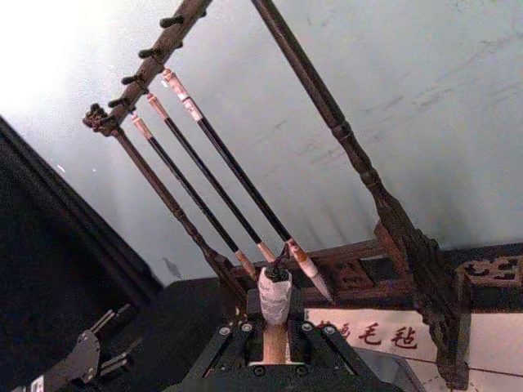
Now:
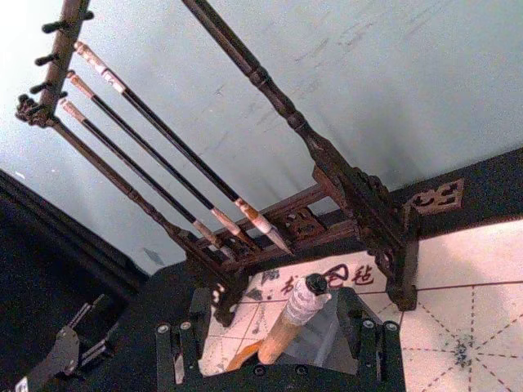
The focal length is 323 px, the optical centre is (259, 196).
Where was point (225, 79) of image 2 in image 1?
[287, 116]
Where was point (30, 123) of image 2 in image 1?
[95, 130]
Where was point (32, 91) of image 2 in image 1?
[110, 104]
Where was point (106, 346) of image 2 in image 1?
[127, 360]
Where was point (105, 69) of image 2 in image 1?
[187, 97]
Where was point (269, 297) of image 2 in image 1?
hidden
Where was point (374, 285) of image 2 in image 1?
[419, 352]
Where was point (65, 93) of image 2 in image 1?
[135, 108]
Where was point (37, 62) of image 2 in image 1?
[124, 81]
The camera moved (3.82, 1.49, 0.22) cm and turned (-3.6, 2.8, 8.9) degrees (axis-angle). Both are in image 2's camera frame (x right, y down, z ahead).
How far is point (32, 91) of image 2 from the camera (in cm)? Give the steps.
In image 1: (110, 104)
Lens distortion: small
With the camera's turn undone = (110, 104) rotated by (3.6, -2.8, -8.9) degrees = (73, 106)
Disparity in x = 73 − 32 = 41 px
Pixels from centre = 73 − 259 = -186 px
Depth = (focal length × move right − pixels from centre × move ahead) ÷ disparity = (323 × 3.82 − (-186) × 0.22) ÷ 41 = (1233.86 − (-40.92)) ÷ 41 = 1274.78 ÷ 41 = 31.1 cm
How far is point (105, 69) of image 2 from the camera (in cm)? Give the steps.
In image 1: (187, 97)
Lens distortion: small
With the camera's turn undone = (187, 97) rotated by (3.6, -2.8, -8.9) degrees = (152, 87)
Disparity in x = 152 − 105 = 47 px
Pixels from centre = 152 − 259 = -107 px
Depth = (focal length × move right − pixels from centre × move ahead) ÷ disparity = (323 × 3.82 − (-107) × 0.22) ÷ 47 = (1233.86 − (-23.54)) ÷ 47 = 1257.4 ÷ 47 = 26.8 cm
